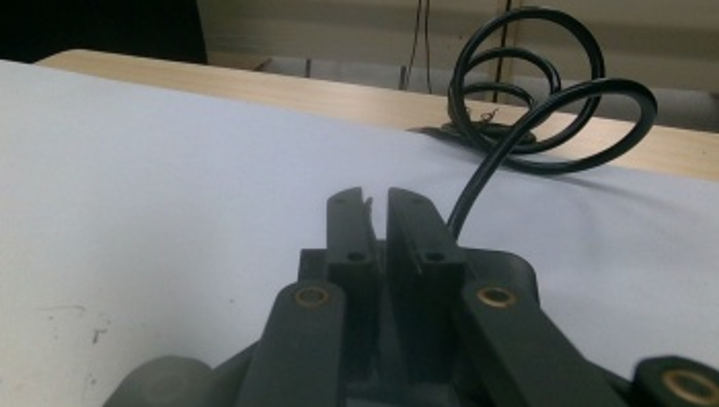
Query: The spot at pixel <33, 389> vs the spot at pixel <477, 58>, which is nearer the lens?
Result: the spot at pixel <33, 389>
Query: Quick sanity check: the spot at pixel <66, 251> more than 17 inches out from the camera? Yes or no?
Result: no
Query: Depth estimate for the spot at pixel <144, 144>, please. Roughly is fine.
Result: 13 inches
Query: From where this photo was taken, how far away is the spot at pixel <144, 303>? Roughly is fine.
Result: 8 inches
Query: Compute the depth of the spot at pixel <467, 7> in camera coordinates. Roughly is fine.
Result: 52 inches
